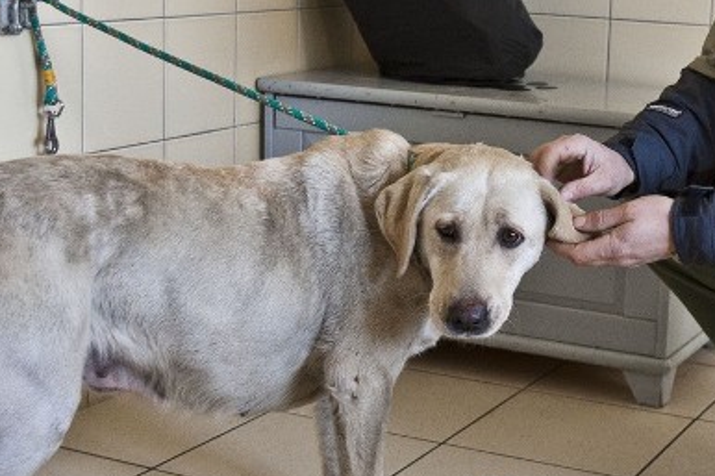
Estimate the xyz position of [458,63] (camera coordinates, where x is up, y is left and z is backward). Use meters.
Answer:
(0.42, -0.24, -3.56)

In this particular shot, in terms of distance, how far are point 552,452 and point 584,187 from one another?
825mm

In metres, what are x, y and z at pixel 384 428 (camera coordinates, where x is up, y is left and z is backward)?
(-0.30, -0.04, -2.32)

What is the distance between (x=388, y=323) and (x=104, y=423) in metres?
1.04

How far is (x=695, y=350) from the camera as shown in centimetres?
351

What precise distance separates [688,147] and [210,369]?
954 mm

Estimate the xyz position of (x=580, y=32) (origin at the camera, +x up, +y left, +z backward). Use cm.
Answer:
(54, -59, -386)

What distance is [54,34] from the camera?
298cm

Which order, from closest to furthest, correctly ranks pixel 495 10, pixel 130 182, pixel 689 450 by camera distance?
pixel 130 182 → pixel 689 450 → pixel 495 10

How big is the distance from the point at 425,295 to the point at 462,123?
1.14 m

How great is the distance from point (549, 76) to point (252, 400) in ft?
5.92

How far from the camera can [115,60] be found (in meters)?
3.15

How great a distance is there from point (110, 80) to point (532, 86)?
1.03 m

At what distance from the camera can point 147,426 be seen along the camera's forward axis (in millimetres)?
3109

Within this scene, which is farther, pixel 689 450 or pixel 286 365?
pixel 689 450

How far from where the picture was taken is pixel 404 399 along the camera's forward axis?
3294 millimetres

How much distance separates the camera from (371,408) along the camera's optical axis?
2.31m

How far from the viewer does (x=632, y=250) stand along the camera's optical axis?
7.09 feet

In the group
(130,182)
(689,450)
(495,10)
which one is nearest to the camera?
(130,182)

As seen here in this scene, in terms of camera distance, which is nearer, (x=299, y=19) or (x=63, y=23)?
(x=63, y=23)

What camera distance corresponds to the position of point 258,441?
3.03 metres

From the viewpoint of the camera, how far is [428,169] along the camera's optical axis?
2160 millimetres

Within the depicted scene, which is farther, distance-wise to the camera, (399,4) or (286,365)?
(399,4)
